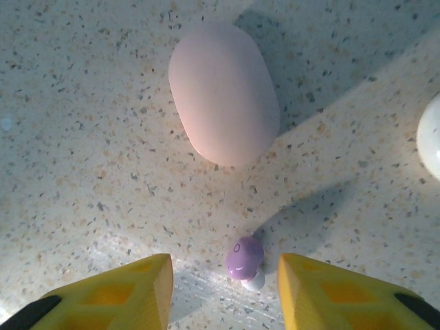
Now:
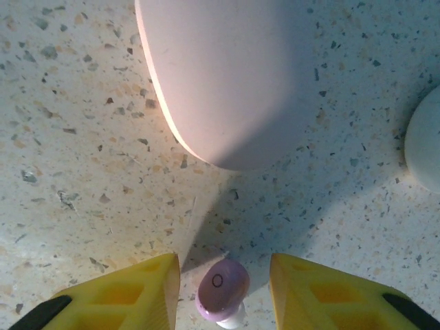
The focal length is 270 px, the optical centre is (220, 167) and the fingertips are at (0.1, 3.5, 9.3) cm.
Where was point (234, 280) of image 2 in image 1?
[249, 250]
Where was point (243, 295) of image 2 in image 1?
[258, 264]
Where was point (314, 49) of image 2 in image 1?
[308, 79]
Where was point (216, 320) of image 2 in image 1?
[237, 278]
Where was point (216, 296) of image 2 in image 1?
[235, 259]
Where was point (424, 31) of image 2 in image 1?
[424, 42]
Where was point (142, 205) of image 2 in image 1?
[192, 194]
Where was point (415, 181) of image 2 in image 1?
out of view
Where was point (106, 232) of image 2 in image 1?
[172, 211]
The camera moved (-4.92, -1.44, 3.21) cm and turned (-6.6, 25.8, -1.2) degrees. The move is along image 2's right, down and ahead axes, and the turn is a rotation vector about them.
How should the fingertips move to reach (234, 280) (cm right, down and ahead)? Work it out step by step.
In image 1: (249, 250)
Lens distortion: small
Corrected for the turn = (249, 250) rotated by (6.6, -25.8, 1.2) degrees = (123, 219)
Parallax in x = 123 − 234 = -111 px
Pixels from centre = 123 − 220 = -97 px
Depth = (focal length × move right − pixels from centre × move ahead) ÷ parallax = (270 × (-4.92) − (-97) × 3.21) ÷ (-111) = (-1328.4 − (-311.37)) ÷ (-111) = -1017.03 ÷ (-111) = 9.2 cm
Right of the camera = (x − centre x) × depth ÷ focal length = (234 − 220) × 9.2 ÷ 270 = 0.5 cm
Down from the camera = (y − centre y) × depth ÷ focal length = (280 − 167) × 9.2 ÷ 270 = 3.9 cm
From the fingertips = (right, down, depth) − fingertips = (0.5, 3.9, 9.2) − (0.1, 3.5, 9.3) = (0.4, 0.4, -0.1) cm
Between the fingers? yes
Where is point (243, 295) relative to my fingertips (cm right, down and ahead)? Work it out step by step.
In image 1: (258, 264)
Lens distortion: small
Corrected for the turn = (258, 264) rotated by (6.6, -25.8, 1.2) degrees = (132, 232)
Parallax in x = 132 − 243 = -111 px
Pixels from centre = 132 − 220 = -88 px
Depth = (focal length × move right − pixels from centre × move ahead) ÷ parallax = (270 × (-4.92) − (-88) × 3.21) ÷ (-111) = (-1328.4 − (-282.48)) ÷ (-111) = -1045.92 ÷ (-111) = 9.4 cm
Right of the camera = (x − centre x) × depth ÷ focal length = (243 − 220) × 9.4 ÷ 270 = 0.8 cm
Down from the camera = (y − centre y) × depth ÷ focal length = (295 − 167) × 9.4 ÷ 270 = 4.5 cm
From the fingertips = (right, down, depth) − fingertips = (0.8, 4.5, 9.4) − (0.1, 3.5, 9.3) = (0.7, 1.0, 0.1) cm
Between the fingers? maybe
